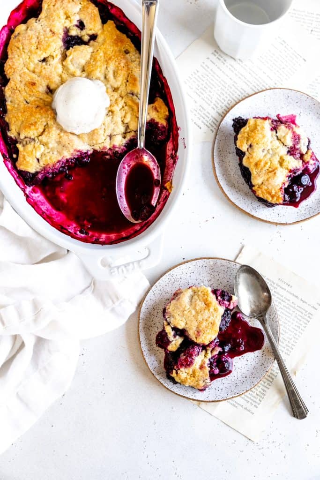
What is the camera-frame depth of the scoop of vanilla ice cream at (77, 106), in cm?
89.7
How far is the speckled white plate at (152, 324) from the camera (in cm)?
96.8
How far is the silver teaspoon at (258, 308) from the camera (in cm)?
96.9
